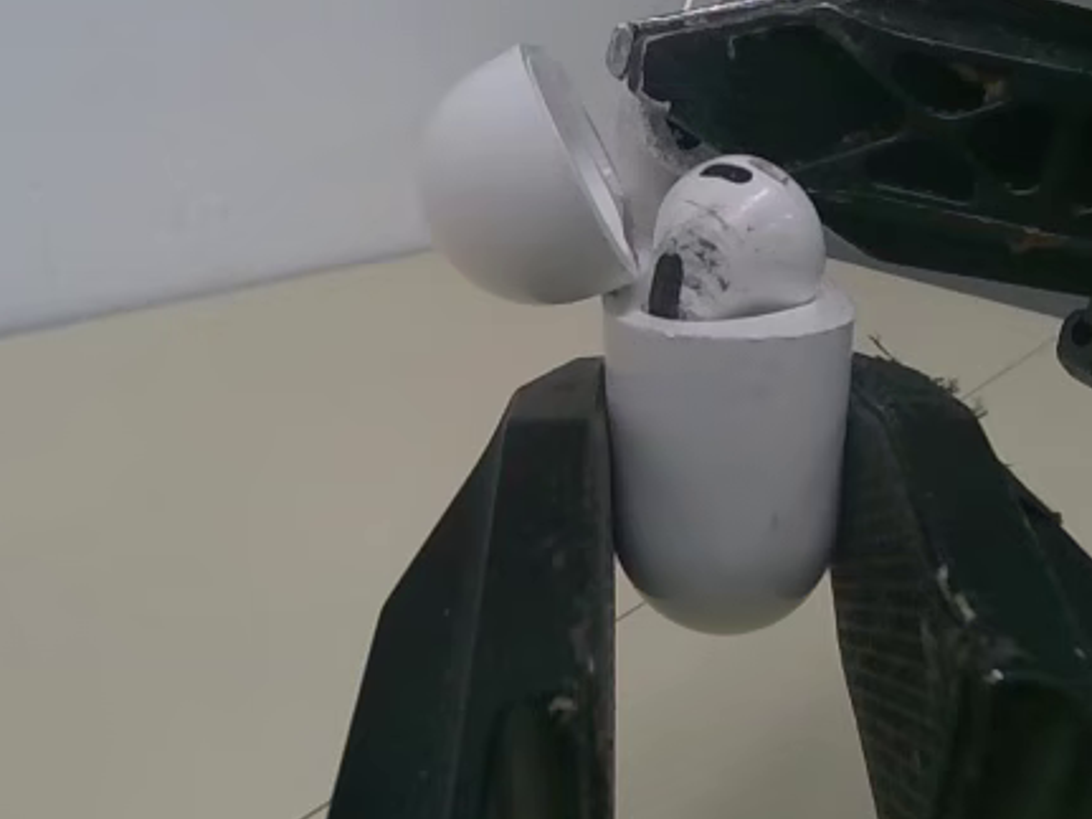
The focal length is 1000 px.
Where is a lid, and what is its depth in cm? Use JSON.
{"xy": [520, 181], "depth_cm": 7.6}
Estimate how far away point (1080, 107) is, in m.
0.087
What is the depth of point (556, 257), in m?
0.078
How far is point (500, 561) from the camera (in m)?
0.066
